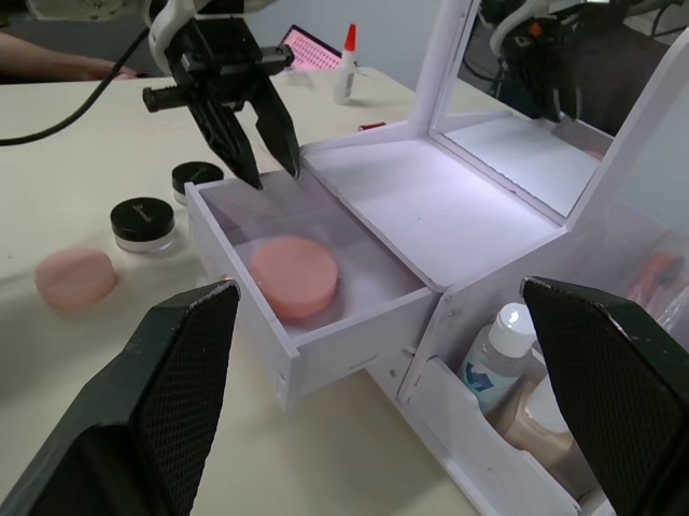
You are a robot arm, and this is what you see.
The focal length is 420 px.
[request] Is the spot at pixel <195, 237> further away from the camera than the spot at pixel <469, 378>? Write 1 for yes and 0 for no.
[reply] 1
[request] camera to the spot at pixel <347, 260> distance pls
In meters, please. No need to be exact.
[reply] 0.30 m
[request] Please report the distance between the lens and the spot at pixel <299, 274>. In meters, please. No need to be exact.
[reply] 0.26 m
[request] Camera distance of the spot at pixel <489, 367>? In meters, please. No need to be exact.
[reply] 0.24 m
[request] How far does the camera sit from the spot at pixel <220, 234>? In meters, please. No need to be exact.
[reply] 0.24 m
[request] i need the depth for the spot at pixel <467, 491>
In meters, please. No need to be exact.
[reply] 0.26 m
